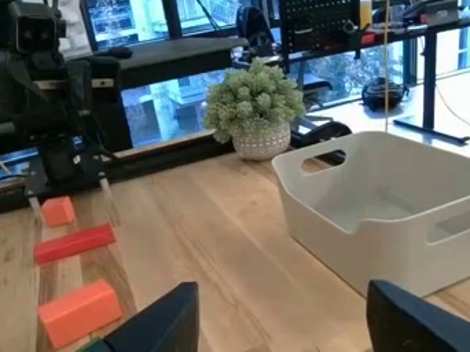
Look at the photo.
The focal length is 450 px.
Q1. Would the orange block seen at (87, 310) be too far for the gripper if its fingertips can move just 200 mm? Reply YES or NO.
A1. YES.

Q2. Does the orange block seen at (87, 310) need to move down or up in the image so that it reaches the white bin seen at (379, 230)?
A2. Up.

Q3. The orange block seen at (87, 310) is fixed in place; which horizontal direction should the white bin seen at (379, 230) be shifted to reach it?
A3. Left.

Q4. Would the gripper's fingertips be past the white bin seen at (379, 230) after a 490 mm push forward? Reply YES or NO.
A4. YES.

